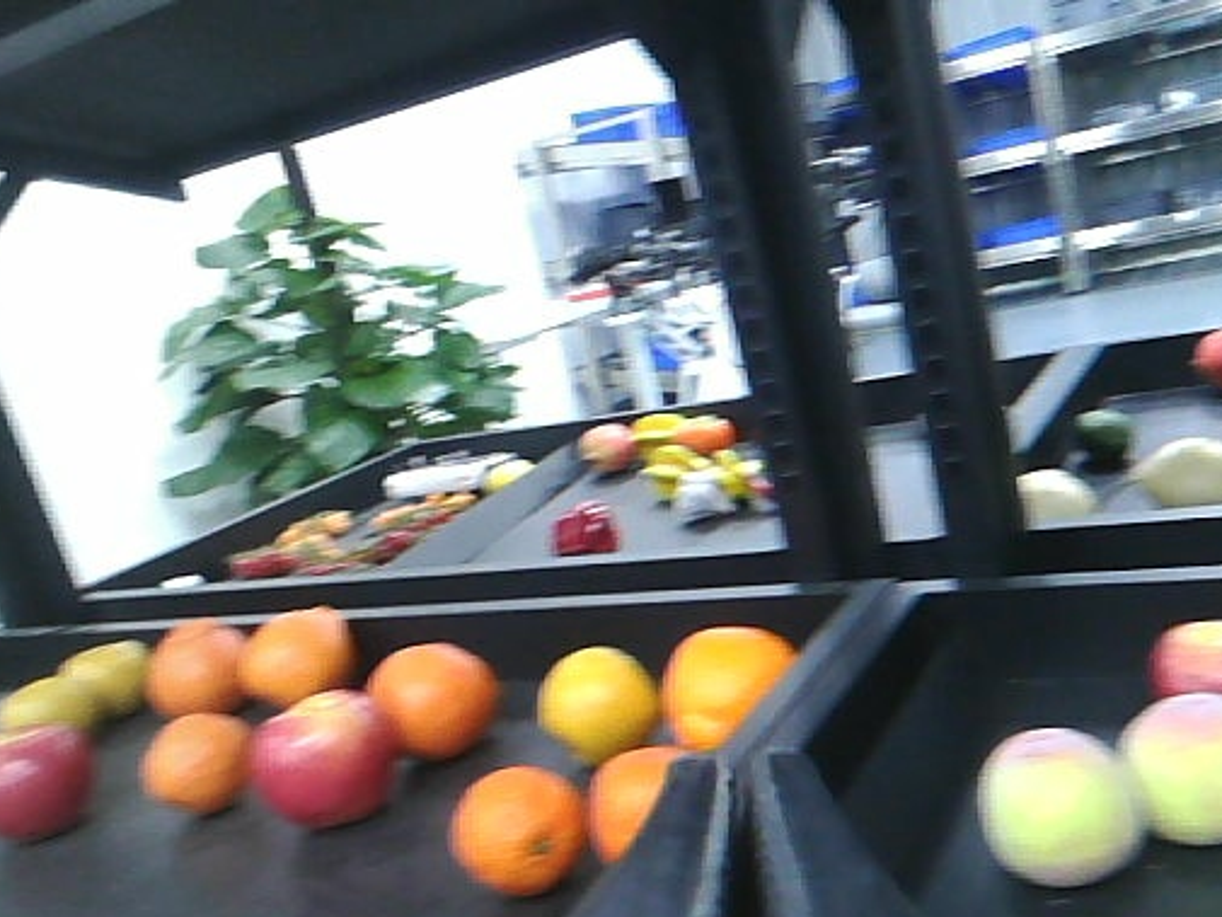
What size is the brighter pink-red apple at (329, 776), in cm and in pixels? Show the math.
True size ~ 9.1 cm
Edges: (310, 698), (341, 822)
Size in the image = sqrt((341 - 310)**2 + (822 - 698)**2) = 128 px
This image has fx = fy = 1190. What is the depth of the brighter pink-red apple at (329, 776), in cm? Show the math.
Distance = focal length * true size / size in the image = 1190 * 9.1 / 128 = 84.6 cm
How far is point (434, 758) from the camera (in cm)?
92.0
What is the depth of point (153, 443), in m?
2.974
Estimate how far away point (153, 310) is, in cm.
299.0
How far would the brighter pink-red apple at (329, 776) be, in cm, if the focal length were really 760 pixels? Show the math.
Distance = focal length * true size / size in the image = 760 * 9.1 / 128 = 54.0 cm
